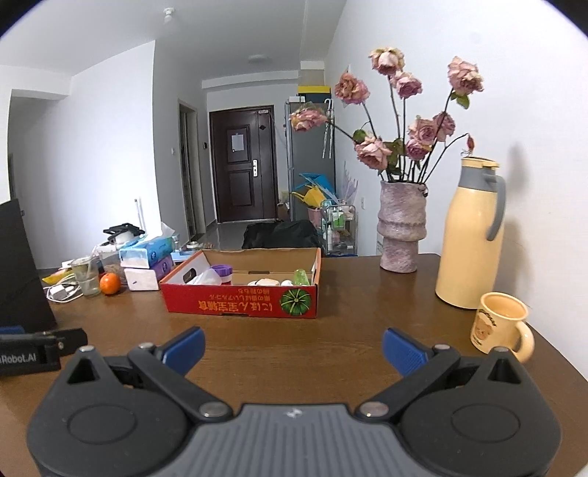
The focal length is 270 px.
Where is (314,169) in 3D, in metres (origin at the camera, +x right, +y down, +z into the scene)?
(0.234, -1.157, 3.160)

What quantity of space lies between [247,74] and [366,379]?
503.4 centimetres

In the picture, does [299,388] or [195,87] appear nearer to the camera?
[299,388]

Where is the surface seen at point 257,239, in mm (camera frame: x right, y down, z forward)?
(-251, -173, 1799)

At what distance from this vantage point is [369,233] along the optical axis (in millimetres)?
1943

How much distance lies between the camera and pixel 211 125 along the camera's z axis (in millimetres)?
4425

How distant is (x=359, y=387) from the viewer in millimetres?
350

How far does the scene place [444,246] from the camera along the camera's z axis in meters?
0.541

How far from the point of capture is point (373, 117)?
1562 mm

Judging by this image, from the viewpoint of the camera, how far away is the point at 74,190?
2516mm

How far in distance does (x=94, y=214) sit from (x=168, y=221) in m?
1.007

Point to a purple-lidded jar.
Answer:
(221, 273)

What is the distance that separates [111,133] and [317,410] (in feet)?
11.435

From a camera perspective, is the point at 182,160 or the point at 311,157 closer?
the point at 311,157

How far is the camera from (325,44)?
2567 mm

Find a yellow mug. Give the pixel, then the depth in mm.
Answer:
(502,323), 338 mm

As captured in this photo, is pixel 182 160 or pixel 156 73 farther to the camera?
pixel 182 160

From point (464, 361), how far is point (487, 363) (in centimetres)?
1.1

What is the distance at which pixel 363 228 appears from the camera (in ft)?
6.935

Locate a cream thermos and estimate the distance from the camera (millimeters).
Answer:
[469,239], 469 millimeters
